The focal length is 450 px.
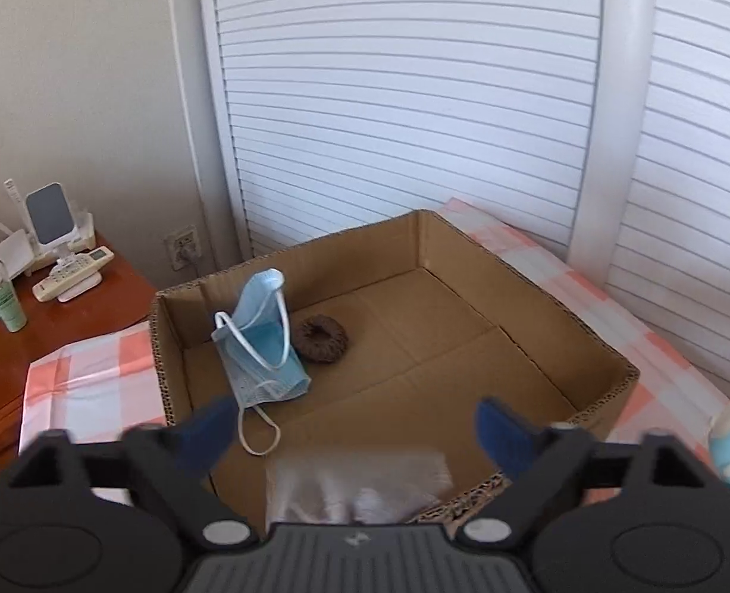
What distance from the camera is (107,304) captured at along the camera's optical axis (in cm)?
51.6

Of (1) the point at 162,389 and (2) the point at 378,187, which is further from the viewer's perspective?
(2) the point at 378,187

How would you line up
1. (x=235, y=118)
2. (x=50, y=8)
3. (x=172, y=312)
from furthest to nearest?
(x=235, y=118) > (x=50, y=8) > (x=172, y=312)

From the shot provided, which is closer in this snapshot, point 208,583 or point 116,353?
point 208,583

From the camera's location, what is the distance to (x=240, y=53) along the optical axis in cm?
71.4

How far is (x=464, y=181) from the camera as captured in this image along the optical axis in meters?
0.551

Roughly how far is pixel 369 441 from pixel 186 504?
223 millimetres

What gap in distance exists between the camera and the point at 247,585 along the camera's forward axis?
0.043 metres

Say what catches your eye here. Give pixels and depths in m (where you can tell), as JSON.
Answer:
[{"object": "cardboard box", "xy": [540, 303], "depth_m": 0.289}, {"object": "grey cloth", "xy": [356, 487], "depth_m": 0.246}, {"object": "blue face mask", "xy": [261, 350]}, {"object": "brown hair ring", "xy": [322, 338]}]

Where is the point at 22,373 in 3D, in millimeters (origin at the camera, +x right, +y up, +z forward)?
(-410, -93, 412)

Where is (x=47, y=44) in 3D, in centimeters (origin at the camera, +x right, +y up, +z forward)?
(-55.6, 44.3, 53.5)

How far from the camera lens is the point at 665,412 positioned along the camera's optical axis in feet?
0.914

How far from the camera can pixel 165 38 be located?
0.707m

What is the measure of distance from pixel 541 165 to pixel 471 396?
0.997ft

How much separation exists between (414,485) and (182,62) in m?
0.868

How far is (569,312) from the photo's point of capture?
0.266 m

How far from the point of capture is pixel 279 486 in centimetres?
24.6

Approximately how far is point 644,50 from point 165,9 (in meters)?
0.822
